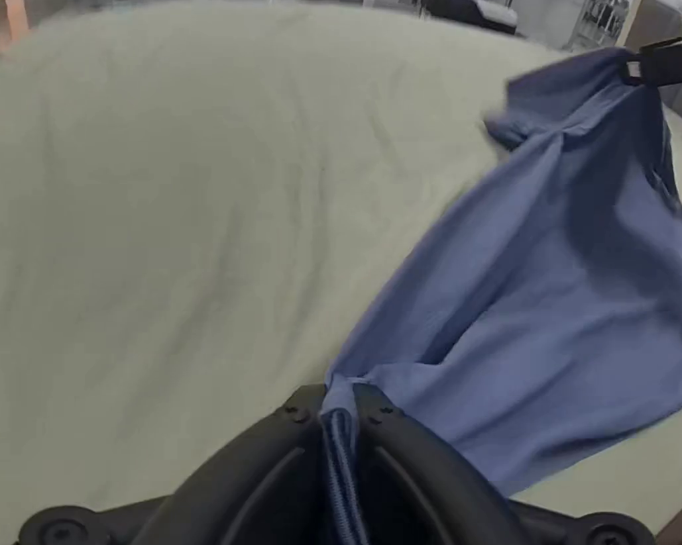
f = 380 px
**Point (179, 404) is how far from the camera? (in cm) Just the number.**
20.5

**Is point (285, 12) more in the foreground than point (53, 126)? Return a boolean.**
false

**Which of these is closer to the viewer: point (152, 68) or point (344, 12)?**
point (152, 68)

**Taking point (120, 355) as the closer one, how much farther is point (437, 187)? (in cm) Just the number.**
15.6

